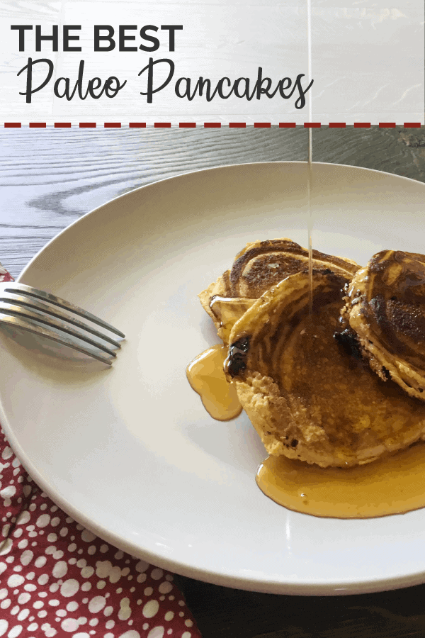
In terms of distance from the camera, by what margin does the spot at pixel 261,212 exceed the pancake near 261,278? Give it in cm. Just the number.
Answer:
7.3
Compute the depth of the spot at pixel 262,140 in camera coordinates. Give it in cm. Just the number.
Answer:
49.5
How far into the scene is the spot at pixel 171,395, counting from the camera? Give it in cm. Just the number.
Answer:
33.0
distance camera the spot at pixel 63,143
Give it in cm. Just the number.
Answer:
48.9
Please estimate how far the spot at pixel 63,143 lies from the pancake near 261,278. Give it in cm. Just the number.
Answer:
20.8
